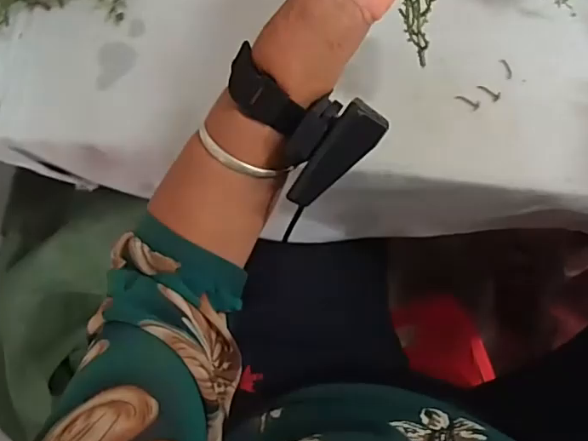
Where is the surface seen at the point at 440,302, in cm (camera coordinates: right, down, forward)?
(25.5, 14.7, 89.2)

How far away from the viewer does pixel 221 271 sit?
0.34 metres

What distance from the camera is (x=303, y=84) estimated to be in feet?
0.98

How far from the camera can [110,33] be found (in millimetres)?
445

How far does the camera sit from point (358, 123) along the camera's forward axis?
0.29 metres

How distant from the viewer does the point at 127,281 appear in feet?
1.04

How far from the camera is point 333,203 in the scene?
518 mm

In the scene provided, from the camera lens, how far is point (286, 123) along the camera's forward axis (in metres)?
0.31

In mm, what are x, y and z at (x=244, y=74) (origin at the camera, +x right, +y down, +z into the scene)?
(-32, -85, 303)

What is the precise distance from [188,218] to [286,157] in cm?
7.2

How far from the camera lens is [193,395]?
28.2 centimetres

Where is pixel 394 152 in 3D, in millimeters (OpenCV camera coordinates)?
(76, -52, 389)

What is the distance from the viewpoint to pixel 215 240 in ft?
1.09
